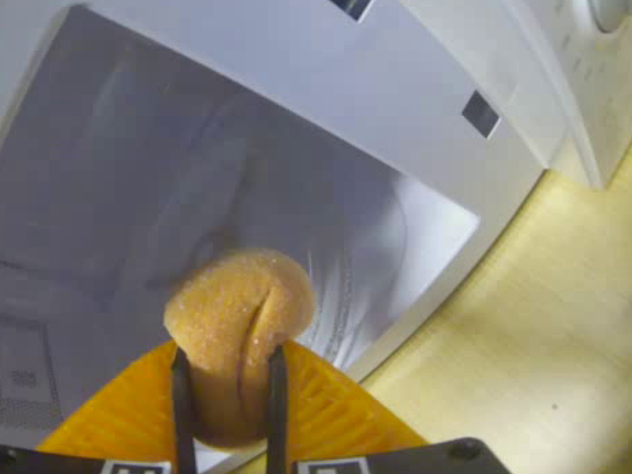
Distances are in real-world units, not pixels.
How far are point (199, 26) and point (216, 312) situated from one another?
9.1 centimetres

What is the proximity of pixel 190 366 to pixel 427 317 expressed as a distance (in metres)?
0.150

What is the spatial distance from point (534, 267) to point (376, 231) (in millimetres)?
86

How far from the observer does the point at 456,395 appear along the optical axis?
21.1cm

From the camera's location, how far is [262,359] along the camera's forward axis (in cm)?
12.7

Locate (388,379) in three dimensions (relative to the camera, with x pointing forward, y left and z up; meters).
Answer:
(0.238, -0.044, -0.093)

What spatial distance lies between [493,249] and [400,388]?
98mm

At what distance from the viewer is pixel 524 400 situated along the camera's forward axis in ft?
0.615

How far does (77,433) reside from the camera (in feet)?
0.262

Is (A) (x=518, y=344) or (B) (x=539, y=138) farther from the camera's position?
(A) (x=518, y=344)

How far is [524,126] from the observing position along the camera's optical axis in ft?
0.456

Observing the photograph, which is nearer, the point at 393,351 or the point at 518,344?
the point at 518,344

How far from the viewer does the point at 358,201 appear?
0.711ft

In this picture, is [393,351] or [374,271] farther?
[393,351]

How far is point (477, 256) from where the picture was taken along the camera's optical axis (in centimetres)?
20.3

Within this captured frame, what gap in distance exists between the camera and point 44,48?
0.060 m

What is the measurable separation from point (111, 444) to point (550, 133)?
0.545ft

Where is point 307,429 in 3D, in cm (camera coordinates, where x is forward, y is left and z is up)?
(9.4, 0.0, -5.1)

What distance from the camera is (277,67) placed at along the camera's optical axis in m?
0.088

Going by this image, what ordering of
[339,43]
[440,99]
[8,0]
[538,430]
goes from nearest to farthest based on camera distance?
[8,0] → [339,43] → [440,99] → [538,430]

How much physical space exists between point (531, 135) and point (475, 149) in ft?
0.087

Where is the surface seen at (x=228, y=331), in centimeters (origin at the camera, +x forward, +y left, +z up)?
(12.6, 2.4, -3.2)

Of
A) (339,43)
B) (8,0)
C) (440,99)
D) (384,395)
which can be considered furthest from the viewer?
(384,395)
